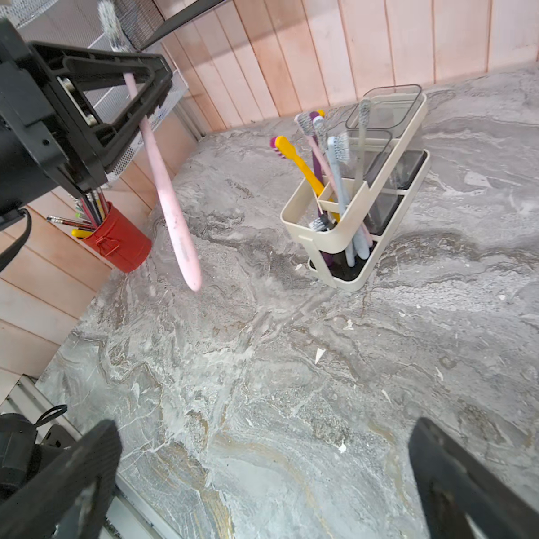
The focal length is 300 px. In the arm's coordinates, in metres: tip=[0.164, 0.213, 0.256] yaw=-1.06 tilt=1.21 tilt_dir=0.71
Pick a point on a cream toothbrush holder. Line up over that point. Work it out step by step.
Cream toothbrush holder: at (399, 122)
Spot straight below the gripper: (401, 501)
Gap right in the image ~ 0.108 m
Gap up in the image ~ 0.346 m
Image right, in the arm's axes = (cos(yaw), sin(yaw)) = (cos(-1.06), sin(-1.06)) = (0.489, -0.872)
Image up, in the arm's axes = (-sin(yaw), cos(yaw)) = (0.872, 0.489)
Move = gap right * image right + gap up * image up = 0.108 * (0.489, -0.872) + 0.346 * (0.872, 0.489) = (0.355, 0.075) m
Goal = tip + move = (0.164, 0.213) + (0.355, 0.075) = (0.519, 0.288) m
Distance to move = sqrt(0.355**2 + 0.075**2) = 0.363 m
Already lined up (within 0.02 m)? 0.363 >= 0.02, so no
